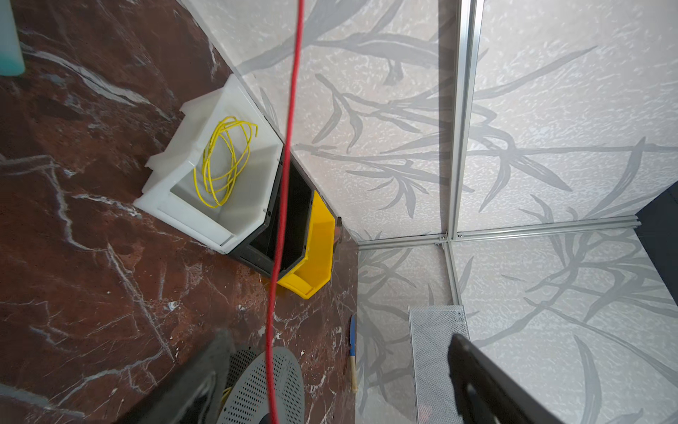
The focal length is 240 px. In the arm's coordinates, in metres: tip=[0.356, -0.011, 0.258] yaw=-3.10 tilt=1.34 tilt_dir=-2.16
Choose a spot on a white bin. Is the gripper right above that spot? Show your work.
White bin: at (217, 227)
Going straight down, the gripper lands at: (19, 343)
Error right in the image ≈ 0.105 m
Error up in the image ≈ 0.116 m
Image right, in the arm's axes = (cos(yaw), sin(yaw)) = (cos(-3.10), sin(-3.10)) = (-0.999, -0.042)
Image up, in the arm's axes = (-sin(yaw), cos(yaw)) = (0.042, -0.999)
Move = error right * image right + error up * image up = 0.105 * (-0.999, -0.042) + 0.116 * (0.042, -0.999) = (-0.100, -0.120) m
Target = tip + move = (0.356, -0.011) + (-0.100, -0.120) = (0.256, -0.131) m
Length of the move = sqrt((-0.100)^2 + (-0.120)^2) = 0.156 m
Lined up (within 0.02 m)? 0.156 >= 0.02, so no
